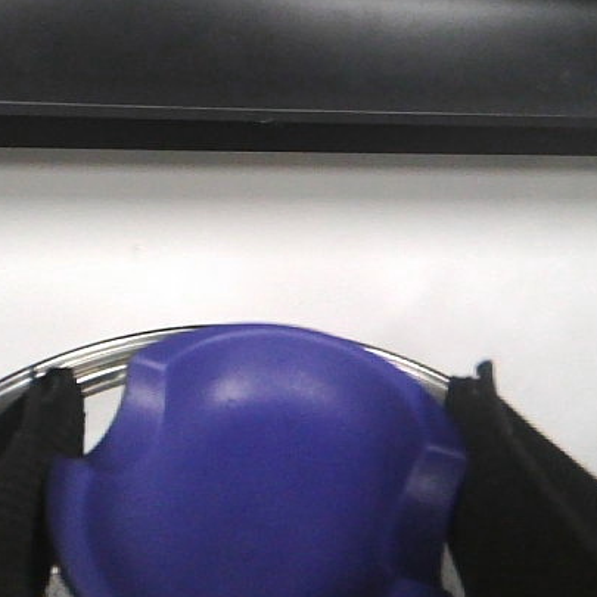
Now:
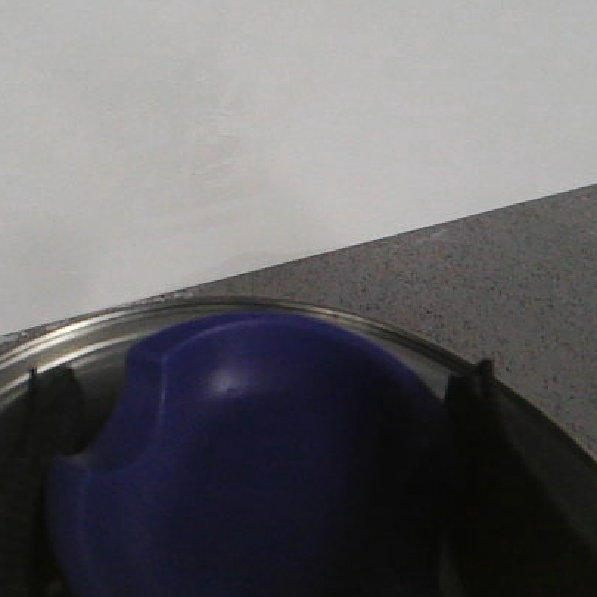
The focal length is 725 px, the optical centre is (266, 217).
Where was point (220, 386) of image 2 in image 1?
moved
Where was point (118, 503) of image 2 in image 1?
on the gripper
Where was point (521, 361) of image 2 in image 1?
out of view
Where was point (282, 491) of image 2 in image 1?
moved
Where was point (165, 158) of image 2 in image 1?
hidden
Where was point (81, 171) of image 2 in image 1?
hidden
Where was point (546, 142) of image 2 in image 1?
out of view
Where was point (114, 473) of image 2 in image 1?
on the gripper
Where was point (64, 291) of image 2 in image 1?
hidden
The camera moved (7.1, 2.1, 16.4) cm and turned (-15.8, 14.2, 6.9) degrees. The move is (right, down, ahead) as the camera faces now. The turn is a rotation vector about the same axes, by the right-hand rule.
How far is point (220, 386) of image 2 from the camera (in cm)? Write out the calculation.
Match in image 1: it moved, so can't triangulate
Depth by eye: about 11.3 cm
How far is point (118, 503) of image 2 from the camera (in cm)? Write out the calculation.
Match in image 1: it moves with the camera, so can't triangulate
Depth by eye: about 9.7 cm
